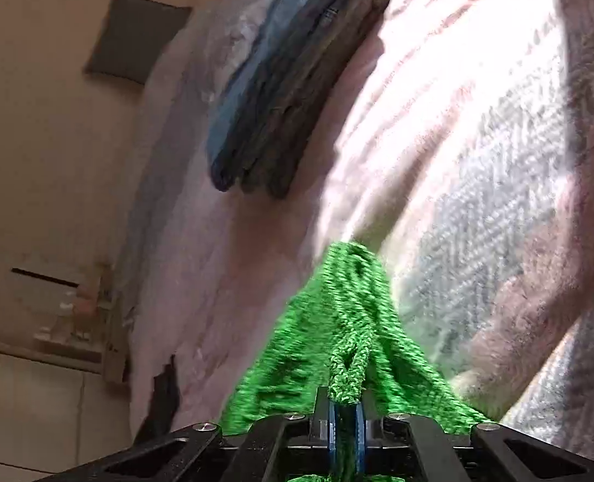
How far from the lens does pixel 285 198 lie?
505 millimetres

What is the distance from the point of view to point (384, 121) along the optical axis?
0.956 feet

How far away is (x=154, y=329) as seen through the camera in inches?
40.25

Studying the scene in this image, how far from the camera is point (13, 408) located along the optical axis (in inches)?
69.03

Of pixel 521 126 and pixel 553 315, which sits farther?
pixel 521 126

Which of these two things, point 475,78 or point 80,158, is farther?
point 80,158

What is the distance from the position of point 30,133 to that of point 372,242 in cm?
203.2

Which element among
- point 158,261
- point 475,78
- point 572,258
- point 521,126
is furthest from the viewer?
point 158,261

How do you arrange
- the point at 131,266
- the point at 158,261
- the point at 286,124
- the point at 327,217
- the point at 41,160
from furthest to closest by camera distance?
the point at 41,160 → the point at 131,266 → the point at 158,261 → the point at 286,124 → the point at 327,217

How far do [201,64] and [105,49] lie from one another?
2.378 feet

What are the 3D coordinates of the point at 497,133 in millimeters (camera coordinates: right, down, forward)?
(94, -55, 175)

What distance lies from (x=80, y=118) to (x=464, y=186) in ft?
6.511

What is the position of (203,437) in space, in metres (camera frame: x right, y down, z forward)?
(-0.022, 0.042, 0.081)

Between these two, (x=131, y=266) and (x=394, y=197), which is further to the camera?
(x=131, y=266)

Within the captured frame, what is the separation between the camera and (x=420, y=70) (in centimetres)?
26.5

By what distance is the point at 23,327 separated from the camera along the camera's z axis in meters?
2.058

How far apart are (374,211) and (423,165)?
53mm

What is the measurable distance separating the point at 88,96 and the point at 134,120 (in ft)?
1.289

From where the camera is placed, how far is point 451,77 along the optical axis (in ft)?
0.741

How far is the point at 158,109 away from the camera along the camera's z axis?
1.411 m

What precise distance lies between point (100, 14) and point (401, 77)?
1.828m

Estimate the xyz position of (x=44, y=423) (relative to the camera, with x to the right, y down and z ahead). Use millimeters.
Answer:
(-1455, 937, 1787)

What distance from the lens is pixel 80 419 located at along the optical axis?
193.0cm
